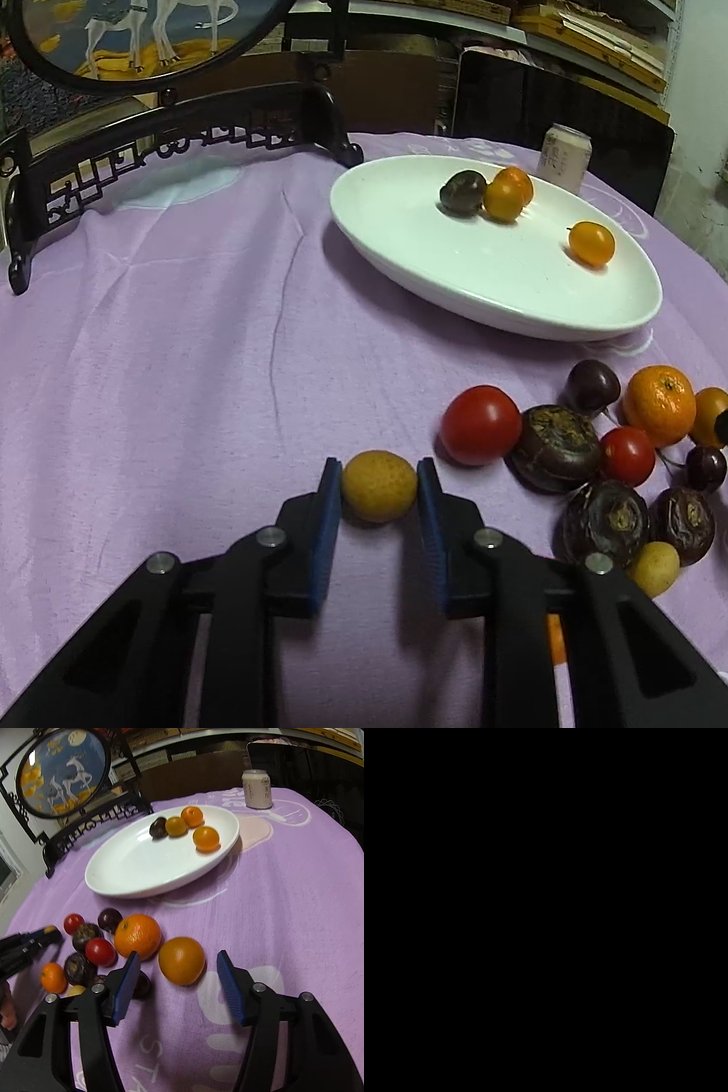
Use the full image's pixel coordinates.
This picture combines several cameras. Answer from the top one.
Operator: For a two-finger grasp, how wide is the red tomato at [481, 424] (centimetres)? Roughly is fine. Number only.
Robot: 3
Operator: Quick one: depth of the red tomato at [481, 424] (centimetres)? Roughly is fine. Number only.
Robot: 13
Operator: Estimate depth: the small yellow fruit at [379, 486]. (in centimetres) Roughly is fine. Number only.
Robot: 11
